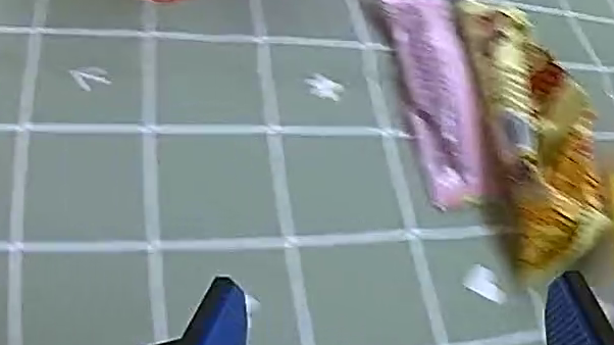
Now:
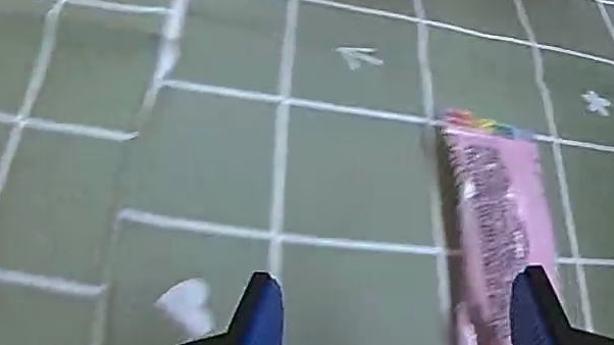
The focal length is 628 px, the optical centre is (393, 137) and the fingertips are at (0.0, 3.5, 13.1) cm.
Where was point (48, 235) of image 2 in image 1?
out of view
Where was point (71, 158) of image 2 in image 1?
out of view
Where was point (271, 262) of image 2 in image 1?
[11, 270]
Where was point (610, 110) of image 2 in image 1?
[339, 93]
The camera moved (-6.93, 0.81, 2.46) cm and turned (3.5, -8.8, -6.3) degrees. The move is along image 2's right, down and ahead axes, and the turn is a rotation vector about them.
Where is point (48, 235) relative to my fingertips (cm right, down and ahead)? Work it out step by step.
Match in image 1: out of view, so can't triangulate
Depth ≈ 14.8 cm
Right of the camera ≈ -9.2 cm
Down from the camera ≈ 2.6 cm
From the fingertips = (right, down, depth) − fingertips = (-9.2, 2.6, 14.8) − (0.0, 3.5, 13.1) = (-9.2, -0.9, 1.7) cm
Between the fingers? no
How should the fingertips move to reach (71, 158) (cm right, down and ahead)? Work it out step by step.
Match in image 1: out of view, so can't triangulate
Depth ≈ 16.2 cm
Right of the camera ≈ -9.1 cm
Down from the camera ≈ 0.6 cm
From the fingertips = (right, down, depth) − fingertips = (-9.1, 0.6, 16.2) − (0.0, 3.5, 13.1) = (-9.1, -2.9, 3.1) cm
Between the fingers? no
